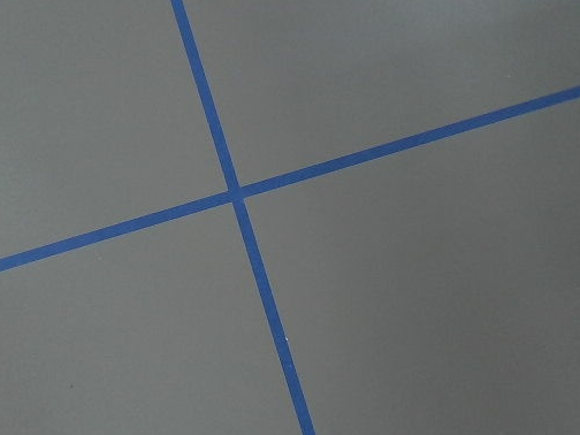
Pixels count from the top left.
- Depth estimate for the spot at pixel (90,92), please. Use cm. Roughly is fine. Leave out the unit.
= 46
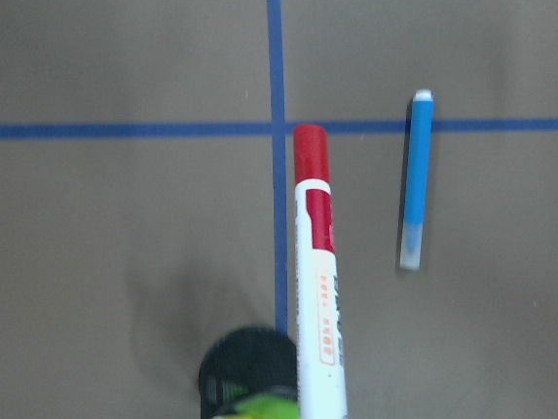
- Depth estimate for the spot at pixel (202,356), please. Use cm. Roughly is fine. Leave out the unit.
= 35
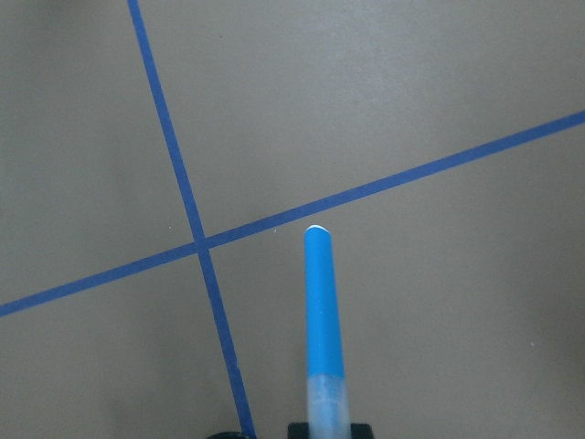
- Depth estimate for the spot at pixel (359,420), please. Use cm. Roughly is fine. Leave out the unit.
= 32
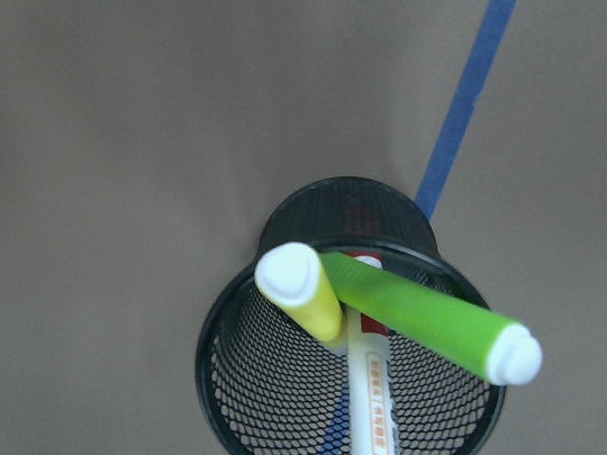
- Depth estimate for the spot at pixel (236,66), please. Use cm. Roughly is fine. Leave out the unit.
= 22
